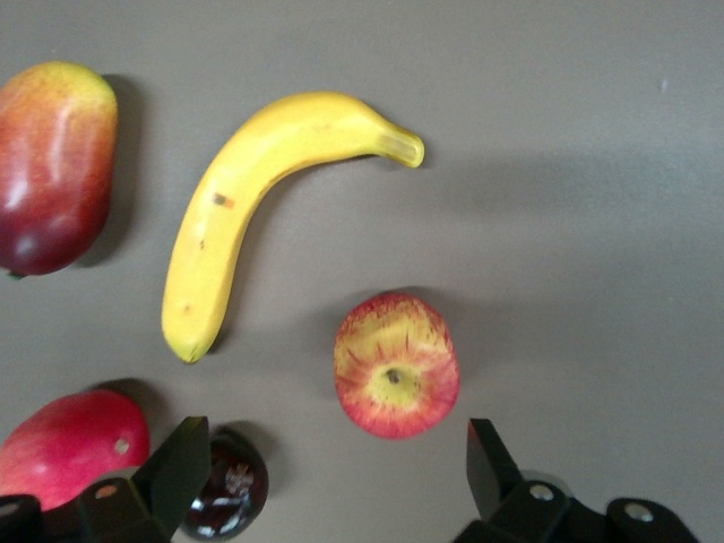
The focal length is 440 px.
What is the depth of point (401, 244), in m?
0.27
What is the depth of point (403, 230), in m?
0.27
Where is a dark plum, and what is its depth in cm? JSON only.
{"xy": [227, 487], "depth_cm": 25.4}
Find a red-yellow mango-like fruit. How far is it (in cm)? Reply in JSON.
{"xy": [51, 165], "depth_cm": 22.2}
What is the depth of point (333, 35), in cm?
24.8
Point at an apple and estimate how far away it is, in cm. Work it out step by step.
Pixel: (396, 365)
Edges: (371, 298), (417, 434)
Apparent span = sqrt((417 - 371)^2 + (434 - 298)^2) = 144 px
Real span: about 7.6 cm
Depth = focal length * real span / apparent span = 440 * 7.6 / 144 = 23.2 cm
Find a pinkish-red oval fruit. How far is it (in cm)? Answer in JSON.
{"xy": [70, 446], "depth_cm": 23.9}
